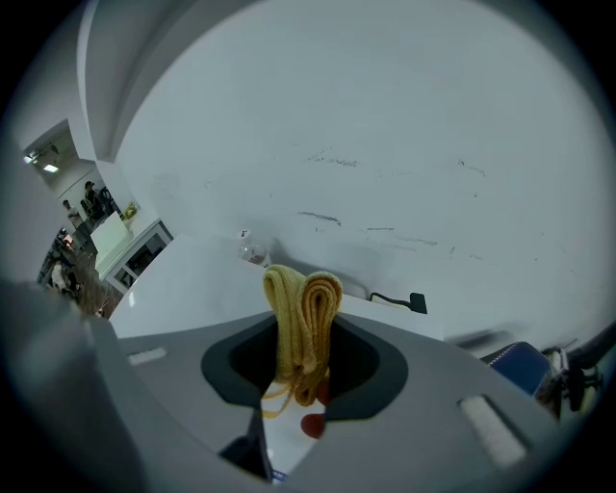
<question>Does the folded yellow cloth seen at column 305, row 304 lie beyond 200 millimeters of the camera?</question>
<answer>No.</answer>
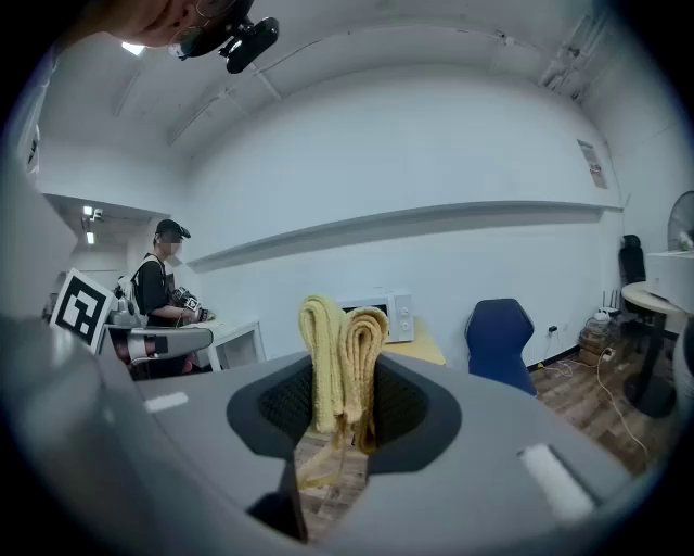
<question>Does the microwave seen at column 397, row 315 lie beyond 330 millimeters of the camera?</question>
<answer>Yes.</answer>
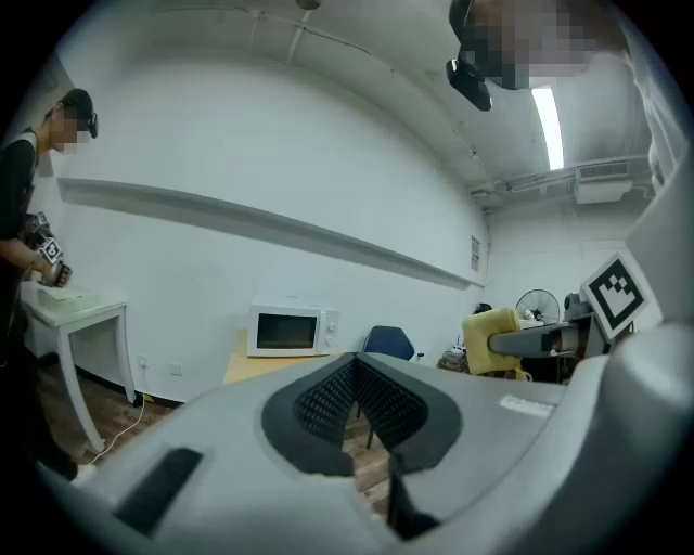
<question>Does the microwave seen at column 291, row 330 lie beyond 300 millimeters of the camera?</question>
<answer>Yes.</answer>
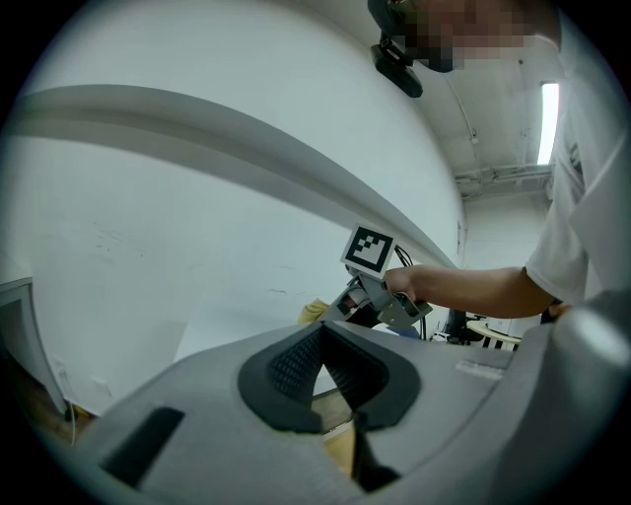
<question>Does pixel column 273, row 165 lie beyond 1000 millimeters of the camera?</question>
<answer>No.</answer>
